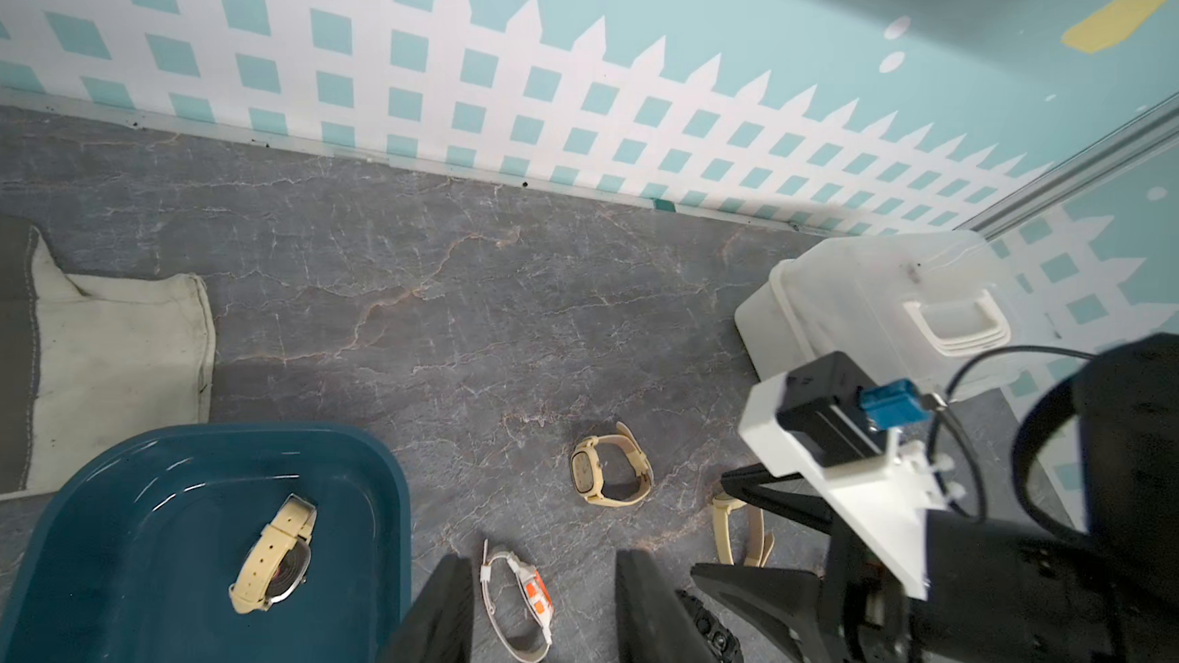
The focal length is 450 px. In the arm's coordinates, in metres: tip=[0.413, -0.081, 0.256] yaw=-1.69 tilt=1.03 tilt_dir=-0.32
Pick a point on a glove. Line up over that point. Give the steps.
Glove: at (59, 352)
Spot straight below the gripper: (423, 598)
Error right in the picture ≈ -0.240 m
Error up in the picture ≈ 0.126 m
Picture right, in the arm's axes = (cos(yaw), sin(yaw)) = (cos(-1.69), sin(-1.69)) = (-0.119, -0.993)
Picture up, in the arm's axes = (-sin(yaw), cos(yaw)) = (0.993, -0.119)
Move = error right × picture right + error up × picture up = -0.240 × (-0.119, -0.993) + 0.126 × (0.993, -0.119) = (0.154, 0.223) m
Target = tip + move = (0.413, -0.081) + (0.154, 0.223) = (0.567, 0.142) m
Length of the move = √(0.154² + 0.223²) = 0.271 m
Lined up already (within 0.02 m)? 0.271 ≥ 0.02, so no
